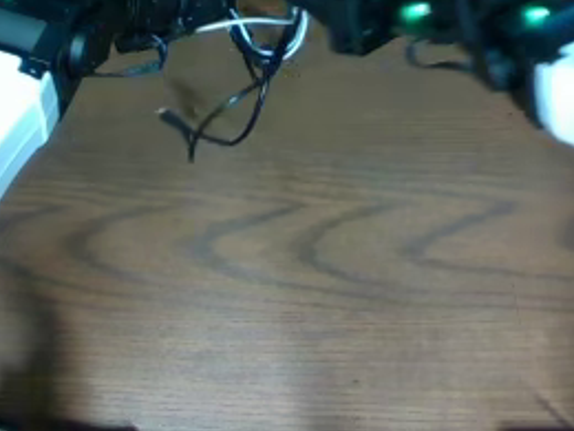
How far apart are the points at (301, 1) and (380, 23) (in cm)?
8.6
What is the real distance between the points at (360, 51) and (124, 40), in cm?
16.7
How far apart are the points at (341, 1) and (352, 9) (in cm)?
4.0
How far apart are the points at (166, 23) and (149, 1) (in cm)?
3.5
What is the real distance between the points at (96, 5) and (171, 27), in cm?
13.5
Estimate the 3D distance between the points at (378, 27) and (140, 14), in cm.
19.2
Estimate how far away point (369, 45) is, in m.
0.723
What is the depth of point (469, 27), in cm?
63.5
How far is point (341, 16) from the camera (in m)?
0.753
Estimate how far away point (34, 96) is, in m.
0.496
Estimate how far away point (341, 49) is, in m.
0.726
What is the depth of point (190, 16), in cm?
66.9
